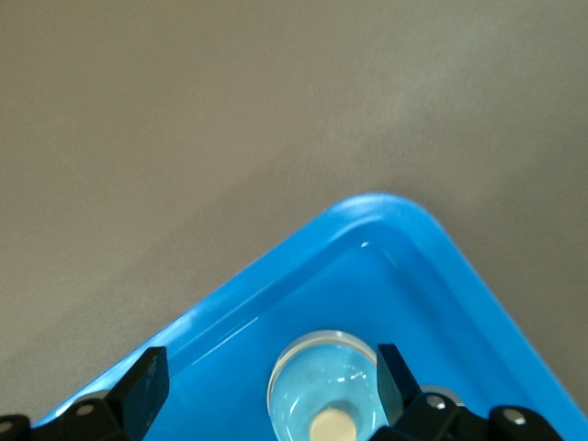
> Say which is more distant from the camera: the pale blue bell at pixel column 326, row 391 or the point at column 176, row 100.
The point at column 176, row 100.
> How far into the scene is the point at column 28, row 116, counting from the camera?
~21.4 cm.
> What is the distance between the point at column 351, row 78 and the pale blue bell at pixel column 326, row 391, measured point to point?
~16.5 cm.
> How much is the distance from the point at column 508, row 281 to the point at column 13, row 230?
~28.6 cm.
